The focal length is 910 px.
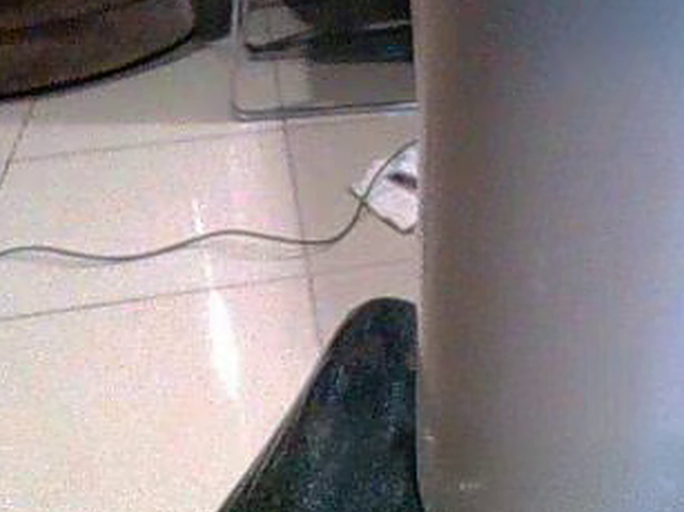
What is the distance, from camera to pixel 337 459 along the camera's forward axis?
0.213 feet

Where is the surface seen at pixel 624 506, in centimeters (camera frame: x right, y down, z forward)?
(1.8, 1.6, 5.8)

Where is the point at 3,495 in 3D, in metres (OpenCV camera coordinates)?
(-0.350, 0.251, 0.995)

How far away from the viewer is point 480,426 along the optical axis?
2.36 inches

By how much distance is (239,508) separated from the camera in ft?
0.228

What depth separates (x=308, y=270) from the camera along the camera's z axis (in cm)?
126.8

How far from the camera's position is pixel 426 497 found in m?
0.065

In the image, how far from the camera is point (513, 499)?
0.195 ft

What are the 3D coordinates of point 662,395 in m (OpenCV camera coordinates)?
(0.020, 0.009, 0.056)

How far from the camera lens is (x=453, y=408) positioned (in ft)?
0.201

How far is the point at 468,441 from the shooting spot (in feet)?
0.200

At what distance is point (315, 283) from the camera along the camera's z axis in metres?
1.242
